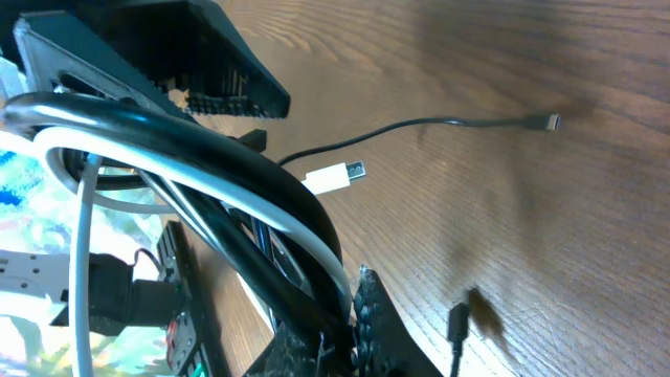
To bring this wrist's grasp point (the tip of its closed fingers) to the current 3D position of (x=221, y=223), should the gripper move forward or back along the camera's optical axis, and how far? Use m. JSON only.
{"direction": "back", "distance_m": 0.017}

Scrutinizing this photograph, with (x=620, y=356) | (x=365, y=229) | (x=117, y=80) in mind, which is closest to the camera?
(x=117, y=80)

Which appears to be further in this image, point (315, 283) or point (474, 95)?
point (474, 95)

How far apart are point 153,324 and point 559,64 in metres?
0.533

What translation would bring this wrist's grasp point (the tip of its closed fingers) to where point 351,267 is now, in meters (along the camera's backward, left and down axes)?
(-0.216, -0.018, 0.039)

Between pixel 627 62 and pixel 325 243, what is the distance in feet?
0.757

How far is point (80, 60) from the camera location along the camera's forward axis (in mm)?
122

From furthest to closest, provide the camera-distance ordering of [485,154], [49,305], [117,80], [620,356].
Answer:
[49,305]
[485,154]
[620,356]
[117,80]

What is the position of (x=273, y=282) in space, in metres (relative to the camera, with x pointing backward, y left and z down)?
(-0.079, 0.014, 0.022)

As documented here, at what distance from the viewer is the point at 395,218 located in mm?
292

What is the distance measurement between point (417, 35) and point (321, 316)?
328mm

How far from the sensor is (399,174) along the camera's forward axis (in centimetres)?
30.2

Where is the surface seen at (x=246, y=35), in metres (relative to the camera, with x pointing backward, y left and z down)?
(-0.702, 0.177, -0.315)

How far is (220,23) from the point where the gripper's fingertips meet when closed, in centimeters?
16.1

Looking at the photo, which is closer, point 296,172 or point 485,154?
point 485,154

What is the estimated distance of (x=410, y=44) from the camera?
340 mm

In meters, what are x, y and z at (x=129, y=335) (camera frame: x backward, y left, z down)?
(-0.445, 0.268, 0.196)

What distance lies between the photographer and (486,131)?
254 mm

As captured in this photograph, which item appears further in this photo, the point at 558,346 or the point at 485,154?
the point at 485,154

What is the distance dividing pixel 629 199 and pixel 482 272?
0.091m

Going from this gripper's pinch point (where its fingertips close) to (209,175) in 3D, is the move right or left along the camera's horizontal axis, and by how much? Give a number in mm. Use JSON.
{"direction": "left", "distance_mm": 26}

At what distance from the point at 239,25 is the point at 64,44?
0.713 meters

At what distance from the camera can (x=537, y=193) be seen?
21.6 cm

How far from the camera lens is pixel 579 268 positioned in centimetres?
18.9

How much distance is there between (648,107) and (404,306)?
19.6 centimetres

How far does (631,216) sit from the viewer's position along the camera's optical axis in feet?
0.587

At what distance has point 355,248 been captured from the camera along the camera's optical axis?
12.35 inches
